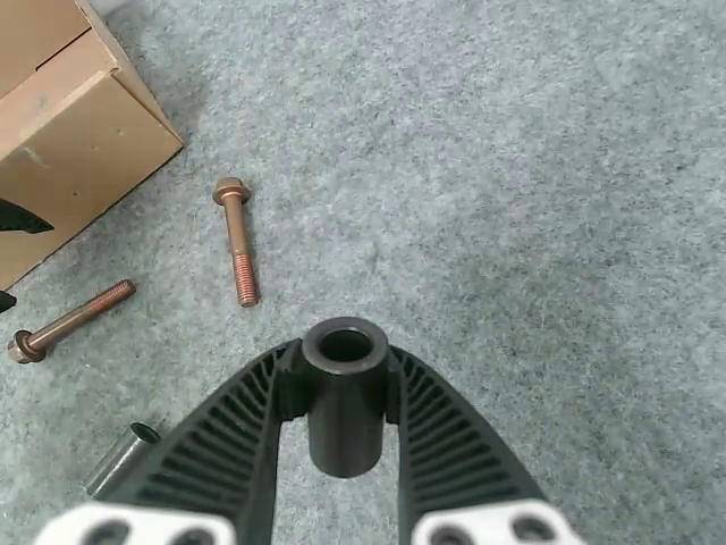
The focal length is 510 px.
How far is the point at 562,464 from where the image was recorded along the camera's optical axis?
0.657 feet

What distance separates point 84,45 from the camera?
0.41 meters

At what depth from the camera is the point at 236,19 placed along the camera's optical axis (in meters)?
0.37

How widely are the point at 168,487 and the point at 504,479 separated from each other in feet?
0.18

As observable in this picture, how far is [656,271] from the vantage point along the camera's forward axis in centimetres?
21.8

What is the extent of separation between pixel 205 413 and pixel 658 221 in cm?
20.8

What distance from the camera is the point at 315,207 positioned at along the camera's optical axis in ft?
0.93

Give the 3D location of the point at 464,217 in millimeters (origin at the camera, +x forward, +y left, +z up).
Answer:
(254, -45, 28)

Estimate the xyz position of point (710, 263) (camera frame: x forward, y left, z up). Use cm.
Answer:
(21.3, -14.0, 0.4)

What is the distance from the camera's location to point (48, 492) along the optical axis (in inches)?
10.27

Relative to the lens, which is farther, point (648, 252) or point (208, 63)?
point (208, 63)

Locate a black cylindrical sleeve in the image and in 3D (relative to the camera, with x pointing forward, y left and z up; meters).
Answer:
[343, 433], at (0.124, 0.007, -0.039)

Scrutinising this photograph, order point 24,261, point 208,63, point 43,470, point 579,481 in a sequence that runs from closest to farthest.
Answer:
point 579,481
point 43,470
point 24,261
point 208,63

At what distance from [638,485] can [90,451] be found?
255 mm

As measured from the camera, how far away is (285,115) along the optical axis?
317 mm

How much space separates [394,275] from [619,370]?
0.352 ft

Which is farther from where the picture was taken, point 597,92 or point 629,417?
point 597,92

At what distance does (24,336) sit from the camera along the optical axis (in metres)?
0.29
